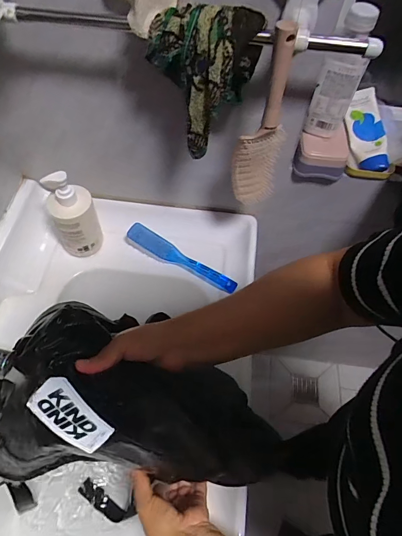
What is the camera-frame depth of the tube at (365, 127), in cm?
63.7
